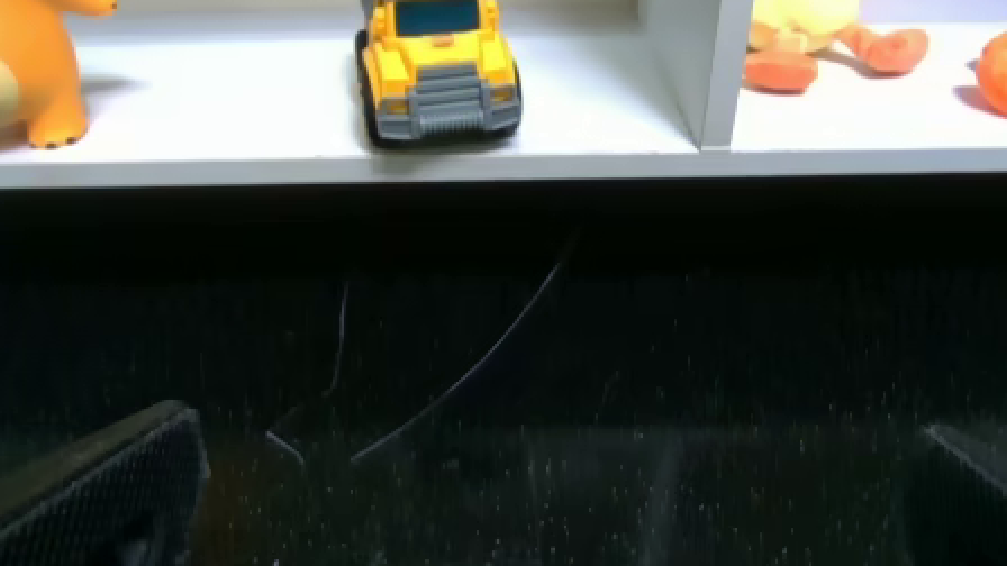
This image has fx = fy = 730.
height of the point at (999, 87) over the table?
100 mm
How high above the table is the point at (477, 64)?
132 mm
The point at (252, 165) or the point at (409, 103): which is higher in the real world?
the point at (409, 103)
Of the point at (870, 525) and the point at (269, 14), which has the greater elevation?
the point at (269, 14)
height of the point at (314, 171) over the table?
85 mm
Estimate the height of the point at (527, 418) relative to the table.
0 mm
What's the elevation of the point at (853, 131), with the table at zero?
89 mm
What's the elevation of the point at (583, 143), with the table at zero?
91 mm
